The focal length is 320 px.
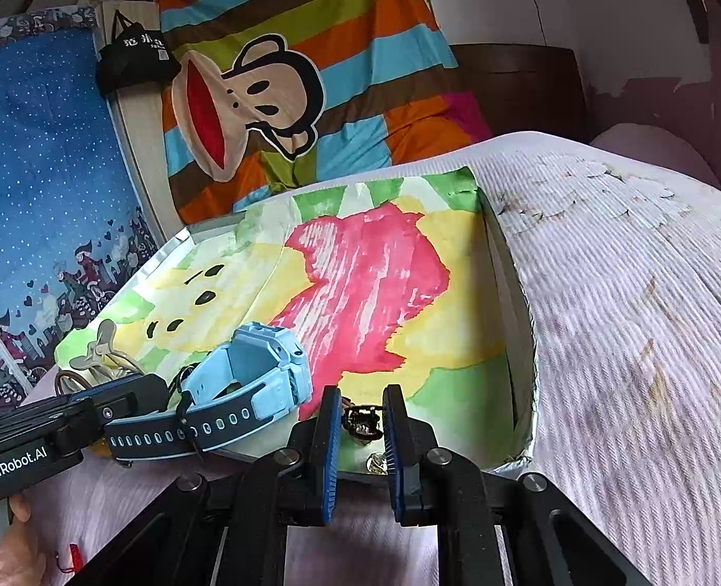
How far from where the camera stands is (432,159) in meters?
0.379

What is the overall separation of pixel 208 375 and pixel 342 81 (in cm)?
135.0

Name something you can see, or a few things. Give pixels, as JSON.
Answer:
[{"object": "watch", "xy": [250, 375]}]

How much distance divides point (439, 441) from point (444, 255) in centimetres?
14.4

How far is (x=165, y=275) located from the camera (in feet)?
1.051

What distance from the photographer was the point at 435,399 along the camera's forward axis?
146 mm

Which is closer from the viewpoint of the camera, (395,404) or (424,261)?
(395,404)

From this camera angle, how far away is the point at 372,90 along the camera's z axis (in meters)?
1.089

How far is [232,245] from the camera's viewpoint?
0.334 m

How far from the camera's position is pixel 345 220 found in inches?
11.45

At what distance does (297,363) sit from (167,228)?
1345mm

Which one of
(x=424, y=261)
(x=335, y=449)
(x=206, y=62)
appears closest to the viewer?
(x=335, y=449)

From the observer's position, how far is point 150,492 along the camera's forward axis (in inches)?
4.68

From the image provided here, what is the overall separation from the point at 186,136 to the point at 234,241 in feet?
3.837

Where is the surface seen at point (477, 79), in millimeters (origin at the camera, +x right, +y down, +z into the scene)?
(521, -965, 1127)

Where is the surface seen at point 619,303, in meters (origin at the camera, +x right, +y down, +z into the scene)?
(0.144, 0.003, 0.134)

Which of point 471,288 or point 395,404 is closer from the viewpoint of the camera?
point 395,404

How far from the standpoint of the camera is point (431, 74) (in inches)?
41.62
